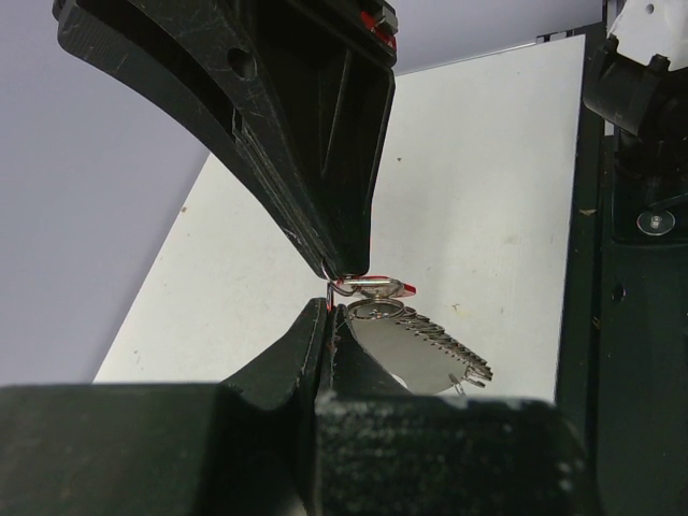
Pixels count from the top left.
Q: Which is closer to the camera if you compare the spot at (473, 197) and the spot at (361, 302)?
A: the spot at (361, 302)
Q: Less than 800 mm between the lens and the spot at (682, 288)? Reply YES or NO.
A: YES
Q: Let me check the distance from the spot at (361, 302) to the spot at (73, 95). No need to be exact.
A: 753 mm
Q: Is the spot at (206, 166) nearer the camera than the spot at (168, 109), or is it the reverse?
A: the spot at (168, 109)
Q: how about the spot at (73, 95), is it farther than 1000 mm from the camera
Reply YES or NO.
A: NO
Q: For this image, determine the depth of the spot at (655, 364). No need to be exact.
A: 355 mm
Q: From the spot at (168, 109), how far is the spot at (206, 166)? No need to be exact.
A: 792 mm
